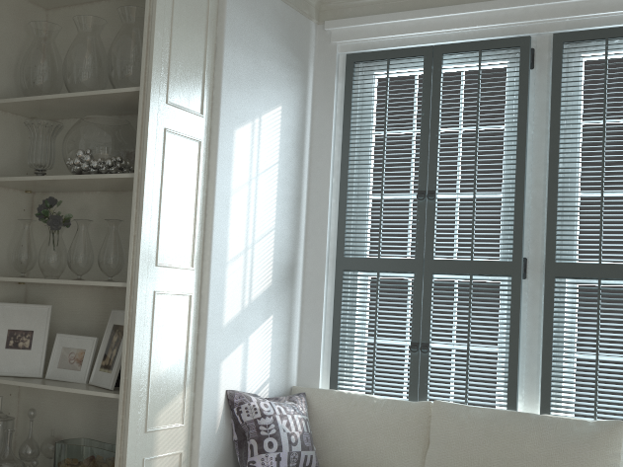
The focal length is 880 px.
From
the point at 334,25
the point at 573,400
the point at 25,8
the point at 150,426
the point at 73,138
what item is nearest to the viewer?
the point at 150,426

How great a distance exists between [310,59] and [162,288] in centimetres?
152

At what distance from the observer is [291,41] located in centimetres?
404

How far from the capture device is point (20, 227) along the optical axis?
3.85m

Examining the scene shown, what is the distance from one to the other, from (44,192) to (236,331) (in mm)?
1082

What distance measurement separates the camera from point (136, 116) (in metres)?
3.68

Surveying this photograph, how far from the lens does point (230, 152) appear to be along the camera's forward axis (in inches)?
141

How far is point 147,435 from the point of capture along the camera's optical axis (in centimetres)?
317

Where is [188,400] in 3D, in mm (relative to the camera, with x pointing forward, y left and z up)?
(3395, 482, -651)

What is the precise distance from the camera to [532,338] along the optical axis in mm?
3681

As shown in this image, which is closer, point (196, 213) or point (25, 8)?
point (196, 213)

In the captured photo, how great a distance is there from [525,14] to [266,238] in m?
1.48

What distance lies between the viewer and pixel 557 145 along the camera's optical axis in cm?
366

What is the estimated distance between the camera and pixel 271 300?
12.8 ft

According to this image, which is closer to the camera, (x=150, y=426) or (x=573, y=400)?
(x=150, y=426)

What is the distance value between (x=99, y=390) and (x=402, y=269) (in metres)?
1.44

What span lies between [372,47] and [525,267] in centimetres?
126

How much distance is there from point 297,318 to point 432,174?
921 millimetres

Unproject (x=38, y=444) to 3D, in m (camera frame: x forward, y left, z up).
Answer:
(3.66, 1.16, -0.89)

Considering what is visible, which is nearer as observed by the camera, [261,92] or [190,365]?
[190,365]

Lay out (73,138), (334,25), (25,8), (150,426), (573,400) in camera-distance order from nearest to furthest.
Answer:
(150,426)
(73,138)
(573,400)
(25,8)
(334,25)

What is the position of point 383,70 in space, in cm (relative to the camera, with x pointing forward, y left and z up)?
(413, -34, 76)

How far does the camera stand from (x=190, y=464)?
3.41 m
